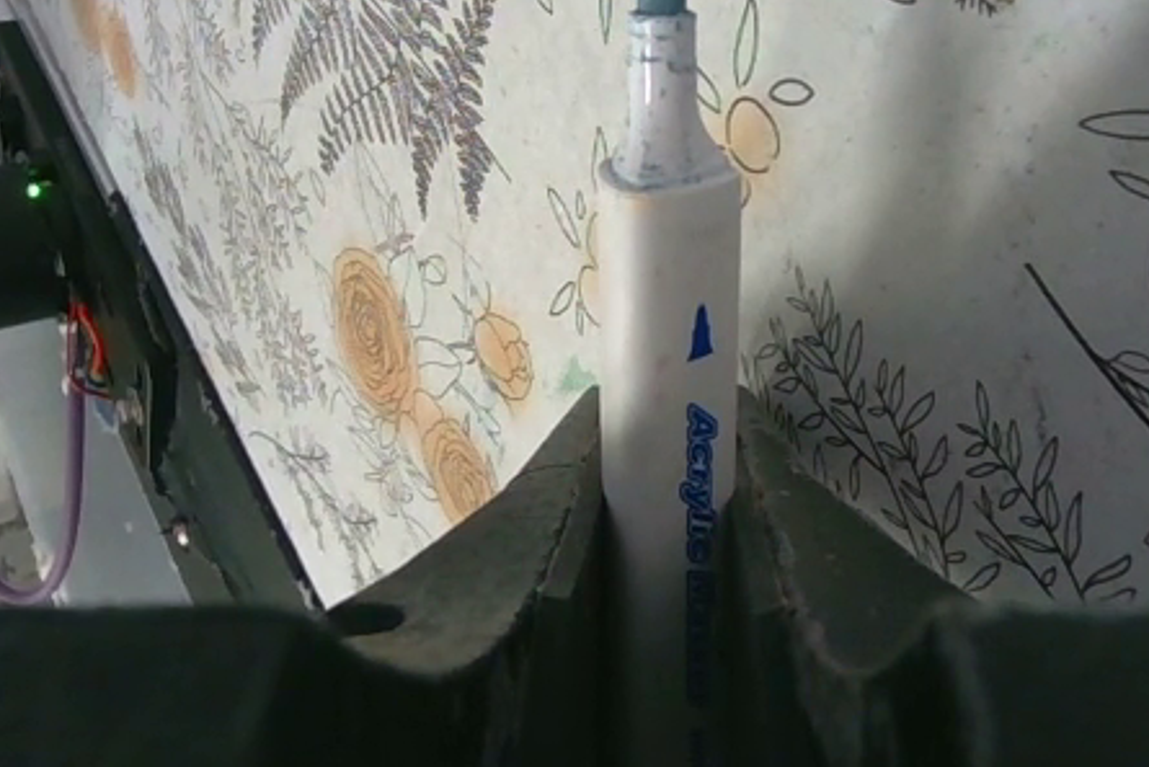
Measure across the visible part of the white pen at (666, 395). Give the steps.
True size ≈ 1.1 cm
Edges: (602, 395), (734, 395)
Apparent size = 734 − 602 = 132 px
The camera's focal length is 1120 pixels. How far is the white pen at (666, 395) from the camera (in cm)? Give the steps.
Distance = focal length × true size / apparent size = 1120 × 1.1 / 132 = 9.3 cm
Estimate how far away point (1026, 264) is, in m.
0.112
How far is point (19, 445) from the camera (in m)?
0.794
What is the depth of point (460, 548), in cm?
9.0
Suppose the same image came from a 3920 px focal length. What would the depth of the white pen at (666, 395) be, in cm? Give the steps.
Distance = focal length × true size / apparent size = 3920 × 1.1 / 132 = 32.7 cm
